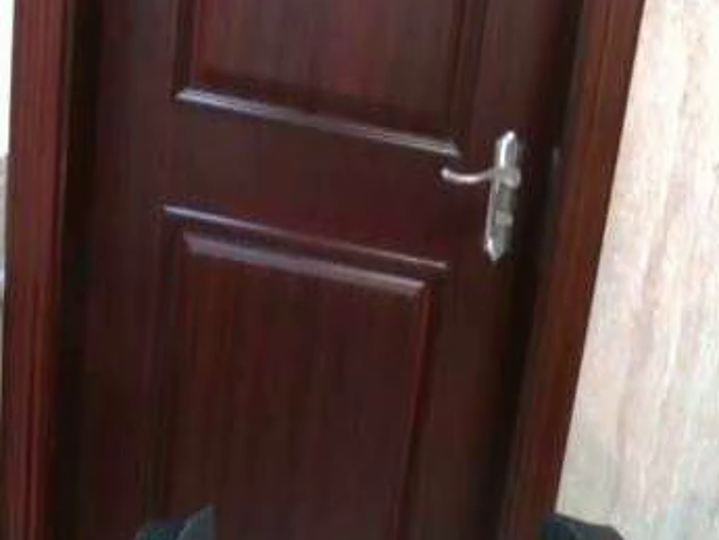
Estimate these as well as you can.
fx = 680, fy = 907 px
What depth does the camera see the spot at (403, 197) at?
Answer:
39.1 inches.
Range to the spot at (707, 493)?
Answer:
37.4 inches.
The spot at (707, 493) is how far from the spot at (76, 309)?
Answer:
36.0 inches.
What is the distance between the camera and the spot at (76, 309)?
Answer:
37.8 inches.
Is the spot at (422, 401) nearer than 55 inches to the camera or not? True or false?
Answer:
True.
